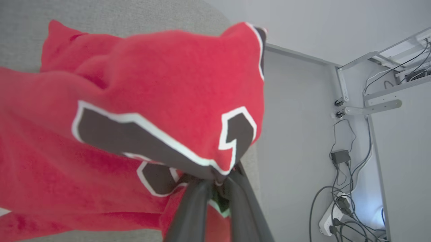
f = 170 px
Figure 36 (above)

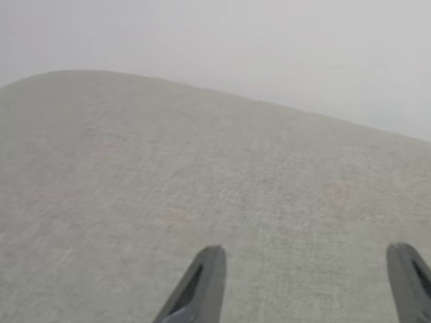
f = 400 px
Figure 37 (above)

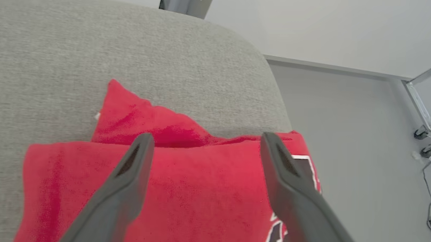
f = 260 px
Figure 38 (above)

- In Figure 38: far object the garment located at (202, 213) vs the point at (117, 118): point at (117, 118)
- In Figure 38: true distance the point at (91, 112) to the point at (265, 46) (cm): 55.2
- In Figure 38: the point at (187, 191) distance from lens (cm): 16.4
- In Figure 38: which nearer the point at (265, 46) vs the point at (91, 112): point at (91, 112)
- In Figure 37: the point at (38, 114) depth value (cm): 36.7
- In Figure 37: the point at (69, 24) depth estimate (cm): 61.0
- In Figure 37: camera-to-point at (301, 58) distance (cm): 55.6
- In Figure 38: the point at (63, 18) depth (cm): 26.5
